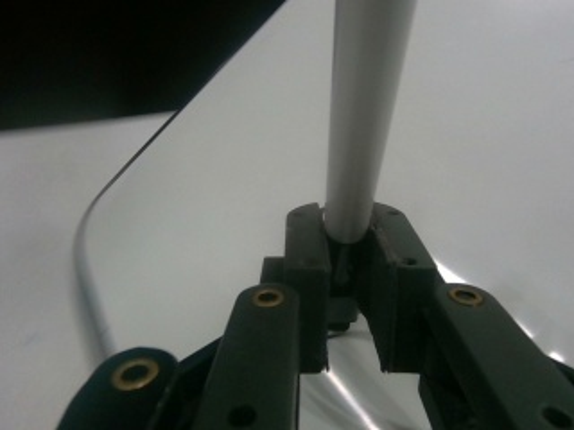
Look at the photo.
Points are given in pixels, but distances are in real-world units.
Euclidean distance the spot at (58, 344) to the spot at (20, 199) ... 148 mm
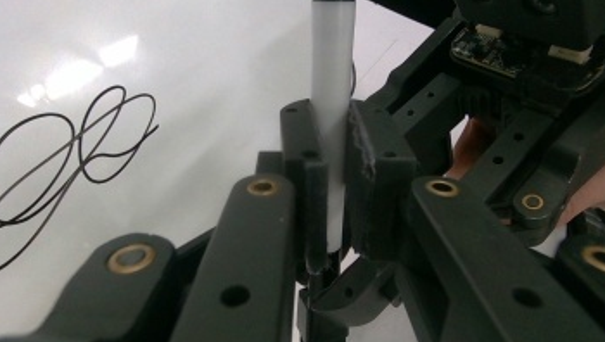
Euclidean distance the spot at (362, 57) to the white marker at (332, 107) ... 295 mm
